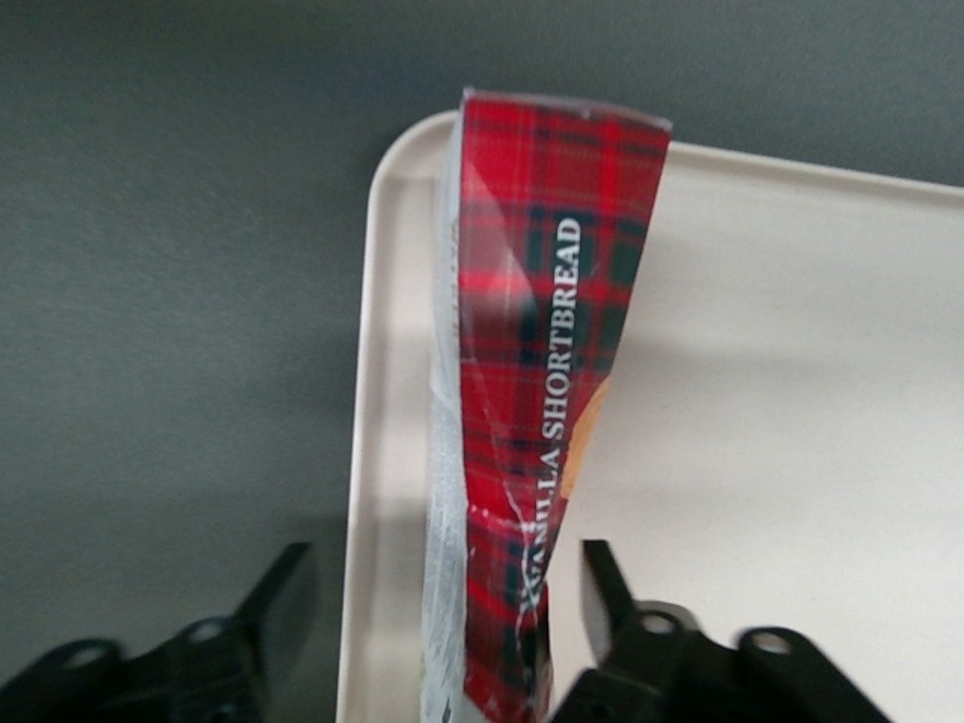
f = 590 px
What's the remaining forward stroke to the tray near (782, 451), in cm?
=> Approx. 8.4 cm
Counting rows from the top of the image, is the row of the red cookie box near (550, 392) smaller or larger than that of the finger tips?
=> Smaller
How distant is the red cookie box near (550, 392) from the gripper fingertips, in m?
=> Approx. 0.071 m
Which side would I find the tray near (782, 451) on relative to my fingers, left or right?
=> Right
